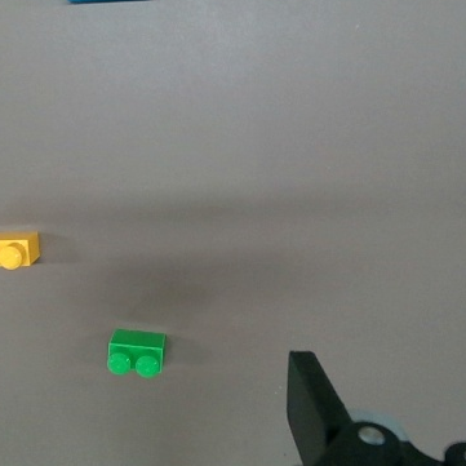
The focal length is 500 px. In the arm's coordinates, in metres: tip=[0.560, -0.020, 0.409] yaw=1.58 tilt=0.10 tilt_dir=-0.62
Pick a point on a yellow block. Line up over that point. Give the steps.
Yellow block: at (13, 249)
Spot straight below the gripper: (187, 164)
Error right in the picture ~ -0.191 m
Error up in the picture ~ -0.084 m
Picture right, in the arm's axes = (cos(yaw), sin(yaw)) = (cos(1.58), sin(1.58)) = (-0.009, 1.000)
Picture up, in the arm's axes = (-sin(yaw), cos(yaw)) = (-1.000, -0.009)
Move = error right * picture right + error up * picture up = -0.191 * (-0.009, 1.000) + (-0.084) * (-1.000, -0.009) = (0.086, -0.190) m
Goal = tip + move = (0.560, -0.020) + (0.086, -0.190) = (0.646, -0.210) m
Length of the move = sqrt(0.086**2 + (-0.190)**2) = 0.209 m
Lined up before the move (within 0.02 m)? 0.209 >= 0.02, so no
